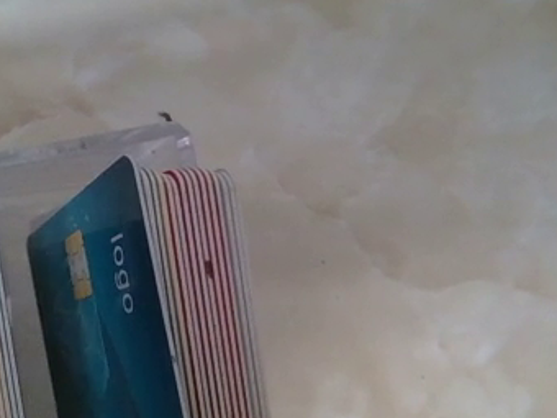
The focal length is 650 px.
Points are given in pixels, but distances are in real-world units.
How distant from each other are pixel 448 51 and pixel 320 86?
36mm

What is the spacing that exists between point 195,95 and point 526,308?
0.341 feet

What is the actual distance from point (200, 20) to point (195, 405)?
11.5 cm

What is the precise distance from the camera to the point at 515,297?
176mm

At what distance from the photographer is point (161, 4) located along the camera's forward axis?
0.168m

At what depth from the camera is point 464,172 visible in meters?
0.177

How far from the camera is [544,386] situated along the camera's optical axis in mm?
174

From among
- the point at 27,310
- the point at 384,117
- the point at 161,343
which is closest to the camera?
the point at 161,343

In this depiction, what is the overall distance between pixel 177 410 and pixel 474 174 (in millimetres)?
121

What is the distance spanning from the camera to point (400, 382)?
16.8cm

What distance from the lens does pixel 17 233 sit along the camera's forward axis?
15.5cm

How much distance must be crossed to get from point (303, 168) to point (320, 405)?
0.062 metres

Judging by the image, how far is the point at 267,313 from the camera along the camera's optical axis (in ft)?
0.539

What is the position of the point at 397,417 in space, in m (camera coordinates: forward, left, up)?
(0.167, -0.031, -0.055)

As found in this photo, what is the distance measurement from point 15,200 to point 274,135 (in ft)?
0.221

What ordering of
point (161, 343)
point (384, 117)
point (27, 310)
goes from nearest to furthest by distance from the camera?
1. point (161, 343)
2. point (27, 310)
3. point (384, 117)

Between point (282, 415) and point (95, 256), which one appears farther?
point (282, 415)

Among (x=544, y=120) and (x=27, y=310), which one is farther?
(x=544, y=120)

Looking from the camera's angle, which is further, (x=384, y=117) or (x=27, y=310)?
(x=384, y=117)

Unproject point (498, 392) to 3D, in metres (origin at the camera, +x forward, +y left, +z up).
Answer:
(0.172, -0.059, -0.049)

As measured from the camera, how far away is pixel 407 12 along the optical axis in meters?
0.179

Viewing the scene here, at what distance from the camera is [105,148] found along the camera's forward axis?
162mm

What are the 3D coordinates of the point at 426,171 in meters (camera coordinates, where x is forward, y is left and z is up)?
(0.175, -0.039, 0.009)
